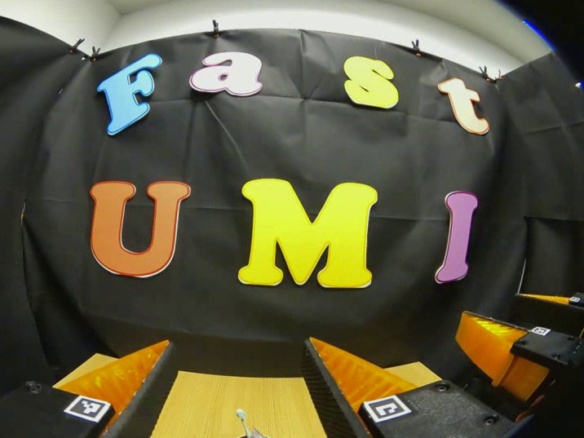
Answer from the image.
The camera sees the wooden desktop at (191, 427) at a depth of 33 cm.
The distance from the camera to the point at (462, 281) is 66 cm.
The point at (158, 315) is at a depth of 53 cm.
In the real scene, the point at (64, 356) and the wooden desktop at (191, 427) are separated by 50 cm, point to point.
Seen from the camera, the point at (266, 282) lies at a depth of 60 cm.
